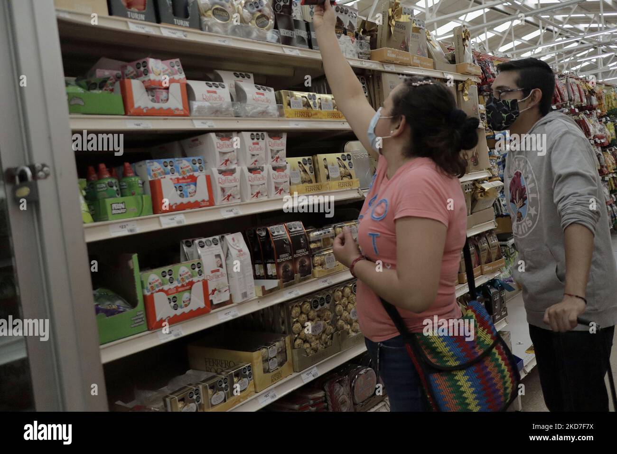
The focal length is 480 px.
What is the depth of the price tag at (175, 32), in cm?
177.2
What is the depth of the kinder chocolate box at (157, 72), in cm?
178.8
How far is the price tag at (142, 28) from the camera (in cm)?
168.9
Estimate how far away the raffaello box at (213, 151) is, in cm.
202.3
